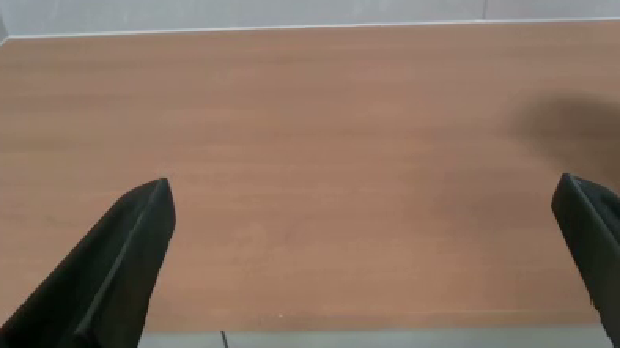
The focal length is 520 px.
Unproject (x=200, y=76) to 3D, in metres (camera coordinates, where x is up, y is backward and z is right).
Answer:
(0.133, -0.718, -0.148)

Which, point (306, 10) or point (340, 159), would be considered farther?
point (306, 10)

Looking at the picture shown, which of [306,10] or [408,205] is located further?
[306,10]

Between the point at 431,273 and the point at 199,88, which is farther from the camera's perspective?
the point at 199,88

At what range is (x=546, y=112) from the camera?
1.972ft

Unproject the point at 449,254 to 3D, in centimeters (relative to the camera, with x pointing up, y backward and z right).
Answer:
(-6.5, -40.8, 11.4)

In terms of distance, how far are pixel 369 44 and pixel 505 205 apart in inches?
16.31

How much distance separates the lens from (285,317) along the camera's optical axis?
36.1 centimetres

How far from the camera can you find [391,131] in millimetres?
575

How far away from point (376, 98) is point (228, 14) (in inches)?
13.47

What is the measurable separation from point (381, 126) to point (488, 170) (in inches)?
5.36

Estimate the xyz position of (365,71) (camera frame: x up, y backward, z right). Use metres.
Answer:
(0.140, -0.712, 0.078)

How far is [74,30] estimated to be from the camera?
2.863 feet

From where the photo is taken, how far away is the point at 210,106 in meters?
0.641

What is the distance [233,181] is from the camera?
0.504 m

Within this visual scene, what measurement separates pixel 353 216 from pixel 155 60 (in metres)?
0.461

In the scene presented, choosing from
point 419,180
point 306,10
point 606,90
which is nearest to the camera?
point 419,180

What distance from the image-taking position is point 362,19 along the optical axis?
858 millimetres

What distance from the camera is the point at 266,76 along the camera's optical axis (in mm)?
712

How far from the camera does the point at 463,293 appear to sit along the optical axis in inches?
14.65

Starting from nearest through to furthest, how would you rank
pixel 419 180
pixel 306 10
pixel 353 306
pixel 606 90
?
1. pixel 353 306
2. pixel 419 180
3. pixel 606 90
4. pixel 306 10

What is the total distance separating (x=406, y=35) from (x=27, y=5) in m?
0.608

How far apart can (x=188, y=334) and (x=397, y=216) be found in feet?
0.668
